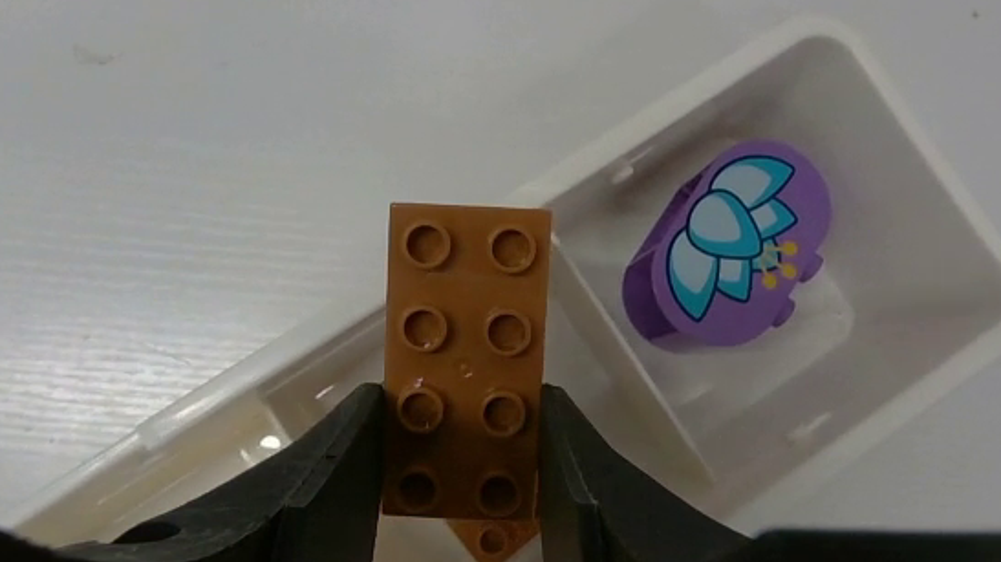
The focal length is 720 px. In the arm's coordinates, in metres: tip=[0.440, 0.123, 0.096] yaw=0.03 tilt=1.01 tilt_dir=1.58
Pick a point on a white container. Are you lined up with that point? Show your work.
White container: pixel (747, 427)
Spot straight below the gripper: (460, 403)
Gap right in the image ≈ 0.090 m
Gap up in the image ≈ -0.006 m
Image right, in the arm's axes = (cos(yaw), sin(yaw)) = (cos(0.03), sin(0.03)) = (1.000, 0.030)
Image up, in the arm's axes = (-sin(yaw), cos(yaw)) = (-0.030, 1.000)
Move = gap right × image right + gap up × image up = 0.090 × (1.000, 0.030) + (-0.006) × (-0.030, 1.000) = (0.090, -0.003) m
Target = tip + move = (0.440, 0.123) + (0.090, -0.003) = (0.530, 0.120) m
Length of the move = √(0.090² + (-0.003)²) = 0.090 m
Lined up (within 0.02 m)? 0.090 ≥ 0.02, so no
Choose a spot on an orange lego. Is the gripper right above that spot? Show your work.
Orange lego: pixel (465, 266)
Spot straight below the gripper: (460, 403)
Gap right in the image ≈ 0.001 m
Gap up in the image ≈ 0.026 m
Image right, in the arm's axes = (cos(yaw), sin(yaw)) = (cos(0.03), sin(0.03)) = (1.000, 0.030)
Image up, in the arm's axes = (-sin(yaw), cos(yaw)) = (-0.030, 1.000)
Move = gap right × image right + gap up × image up = 0.001 × (1.000, 0.030) + 0.026 × (-0.030, 1.000) = (0.000, 0.026) m
Target = tip + move = (0.440, 0.123) + (0.000, 0.026) = (0.440, 0.149) m
Length of the move = √(0.000² + 0.026²) = 0.026 m
Lined up (within 0.02 m)? 0.026 ≥ 0.02, so no
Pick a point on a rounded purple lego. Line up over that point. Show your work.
Rounded purple lego: pixel (714, 275)
Spot straight below the gripper: (460, 403)
Gap right in the image ≈ 0.069 m
Gap up in the image ≈ 0.035 m
Image right, in the arm's axes = (cos(yaw), sin(yaw)) = (cos(0.03), sin(0.03)) = (1.000, 0.030)
Image up, in the arm's axes = (-sin(yaw), cos(yaw)) = (-0.030, 1.000)
Move = gap right × image right + gap up × image up = 0.069 × (1.000, 0.030) + 0.035 × (-0.030, 1.000) = (0.068, 0.037) m
Target = tip + move = (0.440, 0.123) + (0.068, 0.037) = (0.508, 0.160) m
Length of the move = √(0.068² + 0.037²) = 0.077 m
Lined up before the move (within 0.02 m)? 0.077 ≥ 0.02, so no
